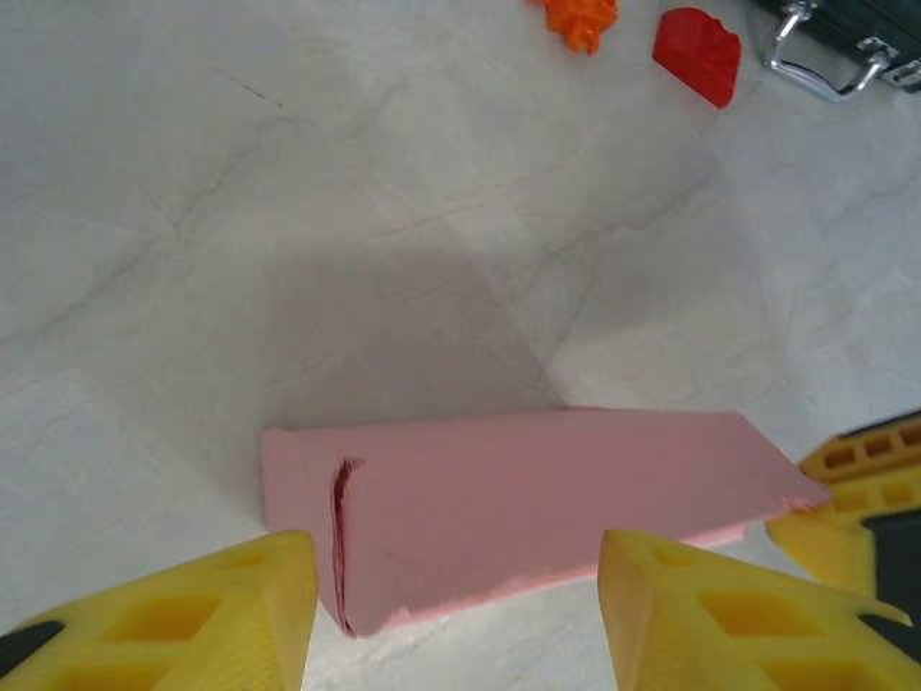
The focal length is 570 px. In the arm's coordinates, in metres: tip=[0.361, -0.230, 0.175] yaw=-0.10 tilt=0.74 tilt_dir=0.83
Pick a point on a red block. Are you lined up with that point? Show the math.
Red block: pixel (698, 55)
Spot straight below the gripper: (364, 517)
Gap right in the image ≈ 0.231 m
Gap up in the image ≈ 0.233 m
Image right, in the arm's axes = (cos(yaw), sin(yaw)) = (cos(-0.10), sin(-0.10)) = (0.995, -0.100)
Image up, in the arm's axes = (-sin(yaw), cos(yaw)) = (0.100, 0.995)
Move = gap right × image right + gap up × image up = 0.231 × (0.995, -0.100) + 0.233 × (0.100, 0.995) = (0.253, 0.209) m
Target = tip + move = (0.361, -0.230) + (0.253, 0.209) = (0.614, -0.021) m
Length of the move = √(0.253² + 0.209²) = 0.328 m
Lined up (within 0.02 m)? 0.328 ≥ 0.02, so no
